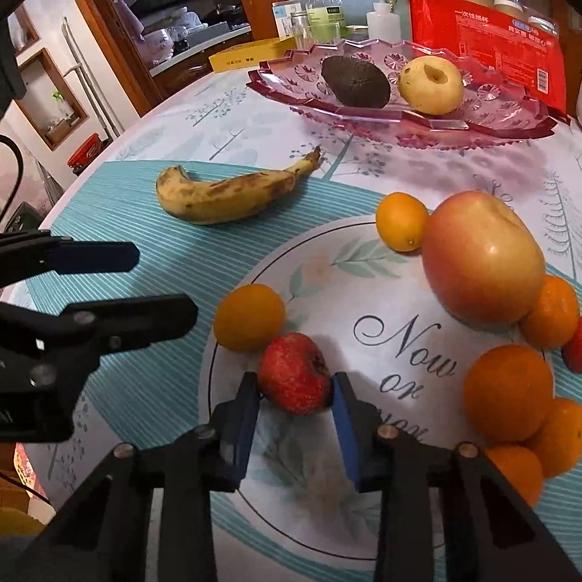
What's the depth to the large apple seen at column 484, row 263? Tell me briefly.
About 8.6 centimeters from the camera.
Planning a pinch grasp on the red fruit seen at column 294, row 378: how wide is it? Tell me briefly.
About 2.9 centimeters.
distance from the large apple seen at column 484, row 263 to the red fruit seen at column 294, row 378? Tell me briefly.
Looks like 8.7 centimeters.
